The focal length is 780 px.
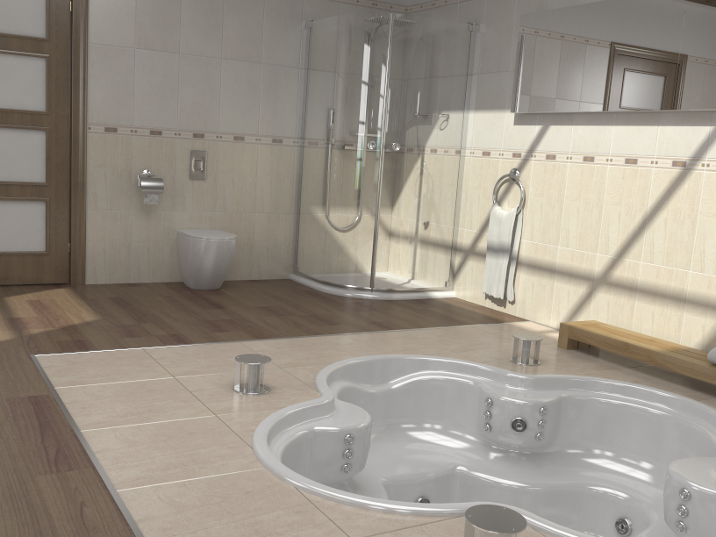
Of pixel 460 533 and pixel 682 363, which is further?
pixel 682 363

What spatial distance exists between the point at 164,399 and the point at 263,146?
3036 millimetres

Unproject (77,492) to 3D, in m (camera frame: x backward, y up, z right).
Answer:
(-2.15, -0.63, -0.79)

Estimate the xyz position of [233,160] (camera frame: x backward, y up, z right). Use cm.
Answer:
(-558, 78, -89)

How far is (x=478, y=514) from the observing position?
75.7 inches

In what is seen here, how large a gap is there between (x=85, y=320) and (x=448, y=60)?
2938mm

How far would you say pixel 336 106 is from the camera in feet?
17.6

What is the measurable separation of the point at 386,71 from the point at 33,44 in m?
2.24

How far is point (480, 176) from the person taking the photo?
5407 millimetres

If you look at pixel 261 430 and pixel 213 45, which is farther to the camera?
pixel 213 45

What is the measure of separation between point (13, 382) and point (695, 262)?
3.26 m

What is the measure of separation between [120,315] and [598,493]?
2.67 m

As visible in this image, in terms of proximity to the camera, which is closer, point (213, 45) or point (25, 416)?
point (25, 416)

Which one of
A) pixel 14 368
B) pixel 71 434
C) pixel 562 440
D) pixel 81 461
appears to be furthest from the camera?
pixel 562 440

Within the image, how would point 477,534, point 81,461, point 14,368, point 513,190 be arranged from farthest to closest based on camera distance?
point 513,190 → point 14,368 → point 81,461 → point 477,534

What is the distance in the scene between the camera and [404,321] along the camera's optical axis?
186 inches

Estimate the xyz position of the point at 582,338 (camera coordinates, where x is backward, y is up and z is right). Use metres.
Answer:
(-4.19, -0.37, 1.19)

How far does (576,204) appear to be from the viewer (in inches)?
184

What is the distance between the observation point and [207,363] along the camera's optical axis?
3.52 metres

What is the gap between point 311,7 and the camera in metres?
5.70

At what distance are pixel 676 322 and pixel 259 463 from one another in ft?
8.49

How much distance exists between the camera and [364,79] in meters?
5.22

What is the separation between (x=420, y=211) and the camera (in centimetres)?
543
